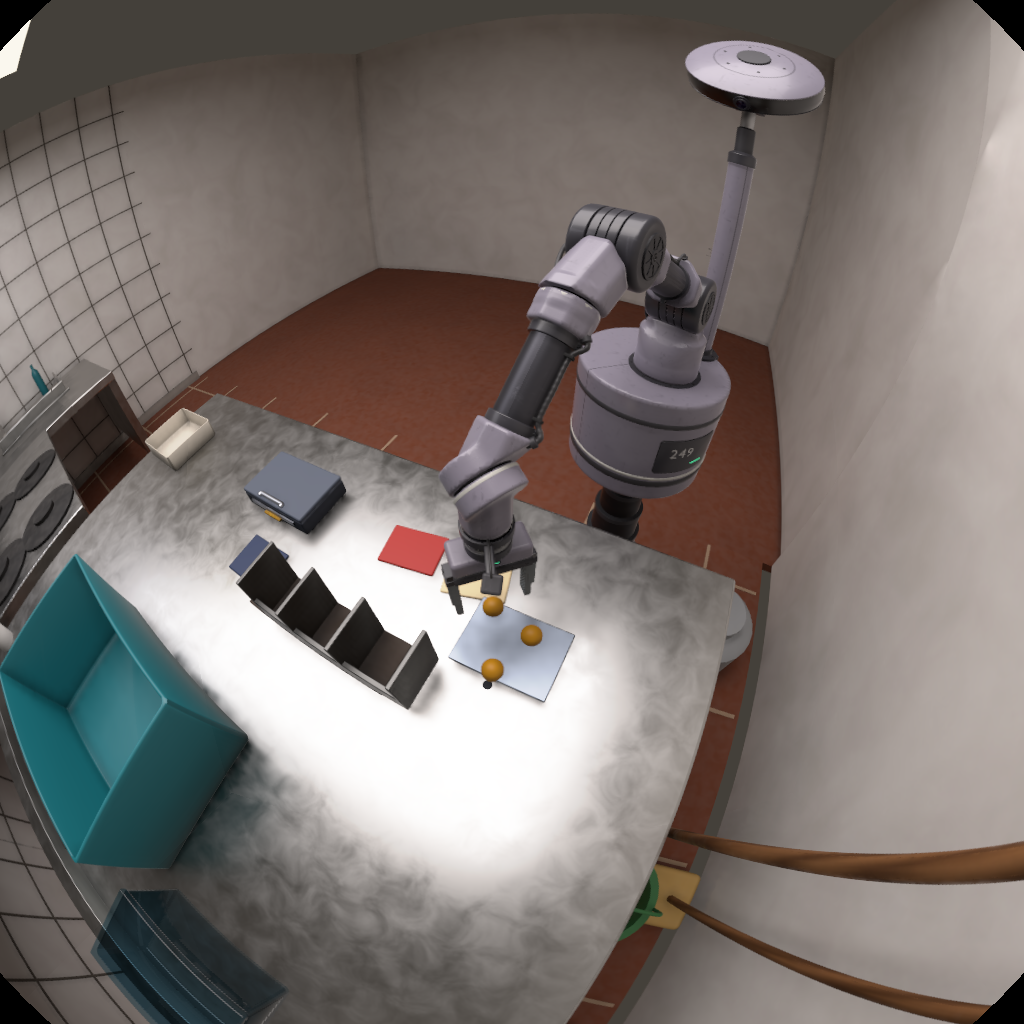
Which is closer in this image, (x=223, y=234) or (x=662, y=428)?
(x=662, y=428)

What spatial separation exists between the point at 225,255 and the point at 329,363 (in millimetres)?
1730

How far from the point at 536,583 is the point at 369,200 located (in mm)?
5377

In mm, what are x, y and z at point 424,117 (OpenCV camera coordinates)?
(-920, -4146, 2893)

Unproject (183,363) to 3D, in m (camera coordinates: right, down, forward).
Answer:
(-3.019, -1.365, 2.807)

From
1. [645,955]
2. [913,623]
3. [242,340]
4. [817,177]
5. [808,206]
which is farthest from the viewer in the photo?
[242,340]

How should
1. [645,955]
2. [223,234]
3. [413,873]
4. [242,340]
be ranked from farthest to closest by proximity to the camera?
[242,340] > [223,234] > [645,955] > [413,873]

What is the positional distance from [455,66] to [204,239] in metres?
2.925

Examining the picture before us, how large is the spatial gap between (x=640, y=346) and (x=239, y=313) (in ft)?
13.572

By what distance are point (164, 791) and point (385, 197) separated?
5504mm

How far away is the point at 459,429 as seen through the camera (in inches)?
93.19

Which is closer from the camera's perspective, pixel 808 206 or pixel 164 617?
pixel 164 617

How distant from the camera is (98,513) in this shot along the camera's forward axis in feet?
2.767

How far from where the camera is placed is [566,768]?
21.01 inches

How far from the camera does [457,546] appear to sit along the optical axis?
533 millimetres

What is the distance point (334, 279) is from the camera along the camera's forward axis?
408.3 cm

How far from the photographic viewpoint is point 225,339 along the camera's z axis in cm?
313.9

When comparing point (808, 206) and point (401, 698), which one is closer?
point (401, 698)

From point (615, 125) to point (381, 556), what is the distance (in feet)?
13.165

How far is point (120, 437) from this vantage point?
2.417 meters

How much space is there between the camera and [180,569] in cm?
73.8

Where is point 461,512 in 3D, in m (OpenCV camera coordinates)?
(-0.052, 0.001, 0.429)

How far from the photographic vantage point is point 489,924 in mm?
373
